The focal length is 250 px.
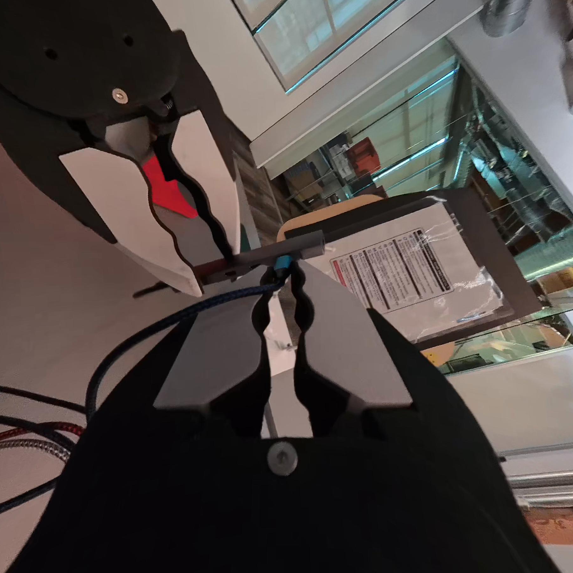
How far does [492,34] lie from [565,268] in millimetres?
2950

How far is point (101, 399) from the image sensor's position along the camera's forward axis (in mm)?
264

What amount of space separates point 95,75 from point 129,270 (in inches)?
11.22

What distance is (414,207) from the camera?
1.557 feet

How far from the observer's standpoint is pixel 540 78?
218.0 centimetres

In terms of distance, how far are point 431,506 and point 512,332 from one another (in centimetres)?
457.9

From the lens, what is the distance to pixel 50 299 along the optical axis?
259 millimetres

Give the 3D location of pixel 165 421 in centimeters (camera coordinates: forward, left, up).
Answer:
(6.1, 2.9, -3.2)

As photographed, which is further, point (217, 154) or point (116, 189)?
point (217, 154)

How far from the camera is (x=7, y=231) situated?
24.9 centimetres

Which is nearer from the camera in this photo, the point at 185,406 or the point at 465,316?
the point at 185,406

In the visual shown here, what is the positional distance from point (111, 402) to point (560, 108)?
11.325ft

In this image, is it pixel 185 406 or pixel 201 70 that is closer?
pixel 185 406

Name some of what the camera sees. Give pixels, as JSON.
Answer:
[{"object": "dark blue braided cable", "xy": [166, 320]}]

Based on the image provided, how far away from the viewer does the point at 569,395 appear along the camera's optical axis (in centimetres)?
288.3

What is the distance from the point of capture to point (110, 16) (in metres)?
0.102

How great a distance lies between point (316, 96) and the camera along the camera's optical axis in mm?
3036

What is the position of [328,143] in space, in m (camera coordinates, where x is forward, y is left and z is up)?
(3.474, -0.581, 1.978)
